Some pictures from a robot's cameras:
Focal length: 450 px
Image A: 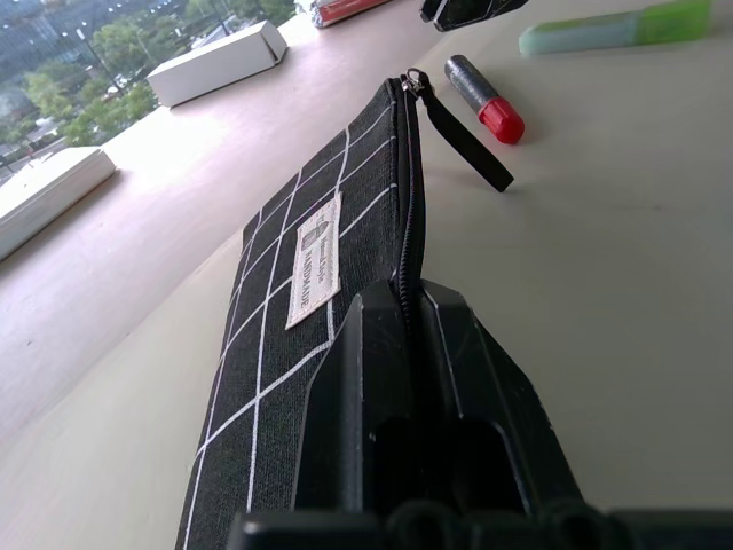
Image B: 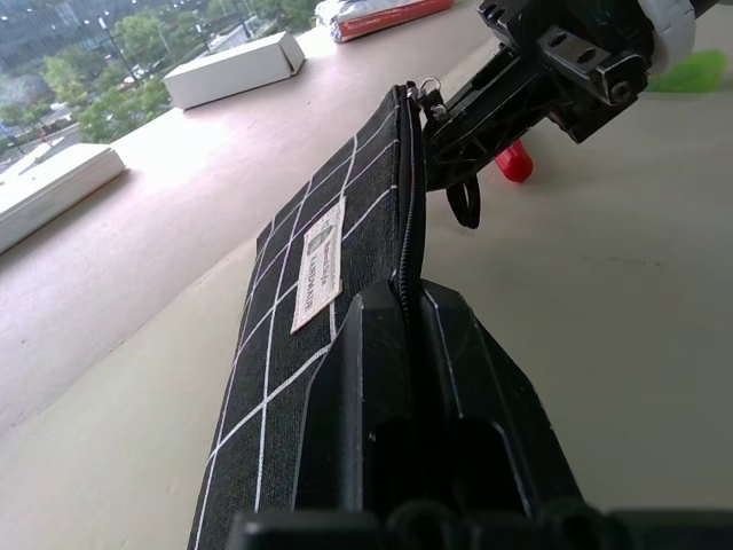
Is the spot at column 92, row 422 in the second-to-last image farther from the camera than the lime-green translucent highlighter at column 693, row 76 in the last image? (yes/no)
No.
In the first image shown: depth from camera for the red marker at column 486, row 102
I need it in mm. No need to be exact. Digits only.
233
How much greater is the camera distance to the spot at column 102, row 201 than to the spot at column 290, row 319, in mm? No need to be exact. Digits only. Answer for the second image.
231
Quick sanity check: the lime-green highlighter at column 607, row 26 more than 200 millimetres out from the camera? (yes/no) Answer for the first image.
Yes.
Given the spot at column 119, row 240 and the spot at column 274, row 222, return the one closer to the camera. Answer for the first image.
spot at column 274, row 222
